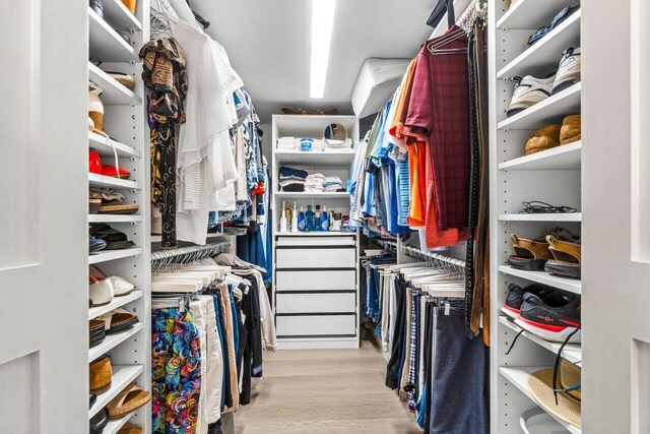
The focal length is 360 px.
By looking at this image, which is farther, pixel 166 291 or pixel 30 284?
pixel 166 291

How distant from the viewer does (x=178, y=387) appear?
128 centimetres

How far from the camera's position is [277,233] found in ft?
10.5

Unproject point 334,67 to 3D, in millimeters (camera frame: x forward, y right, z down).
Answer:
(2578, 69, -1062)

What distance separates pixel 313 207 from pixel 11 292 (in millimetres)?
3264

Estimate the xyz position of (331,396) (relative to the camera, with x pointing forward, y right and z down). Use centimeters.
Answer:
(226, 4, 112)

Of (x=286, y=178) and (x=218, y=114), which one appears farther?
(x=286, y=178)

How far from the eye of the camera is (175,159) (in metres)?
1.34

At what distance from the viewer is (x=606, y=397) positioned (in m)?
0.49

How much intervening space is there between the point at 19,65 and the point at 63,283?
279 mm

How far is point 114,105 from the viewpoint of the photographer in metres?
1.23

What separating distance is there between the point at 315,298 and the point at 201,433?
1.95m

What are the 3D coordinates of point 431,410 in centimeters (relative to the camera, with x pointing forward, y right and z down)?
(140, 41, 75)

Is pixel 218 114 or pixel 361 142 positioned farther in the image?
pixel 361 142

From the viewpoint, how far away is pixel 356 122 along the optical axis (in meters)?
3.26

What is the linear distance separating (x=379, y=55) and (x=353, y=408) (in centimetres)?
223

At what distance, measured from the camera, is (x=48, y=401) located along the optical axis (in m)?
0.45

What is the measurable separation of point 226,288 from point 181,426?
57 cm

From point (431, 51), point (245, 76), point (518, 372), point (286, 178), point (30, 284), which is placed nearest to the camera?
point (30, 284)

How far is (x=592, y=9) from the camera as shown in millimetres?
529

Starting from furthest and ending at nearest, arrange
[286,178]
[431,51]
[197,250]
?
[286,178], [197,250], [431,51]

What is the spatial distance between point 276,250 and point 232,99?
1.80 metres

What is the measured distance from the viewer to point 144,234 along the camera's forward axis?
4.10 feet
